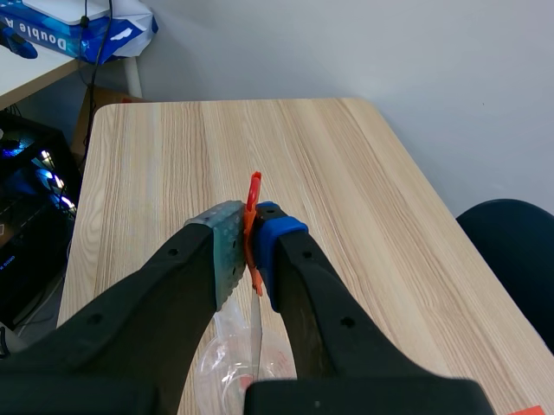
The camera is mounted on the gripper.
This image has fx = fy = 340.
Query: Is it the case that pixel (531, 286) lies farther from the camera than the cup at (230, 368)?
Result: yes
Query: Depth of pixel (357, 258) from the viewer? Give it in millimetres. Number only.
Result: 495
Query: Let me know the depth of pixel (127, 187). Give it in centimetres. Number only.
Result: 53.2
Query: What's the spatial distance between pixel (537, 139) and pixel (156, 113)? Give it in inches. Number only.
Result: 31.0
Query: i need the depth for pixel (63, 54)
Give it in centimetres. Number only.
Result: 74.7
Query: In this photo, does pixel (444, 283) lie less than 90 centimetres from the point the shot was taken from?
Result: yes
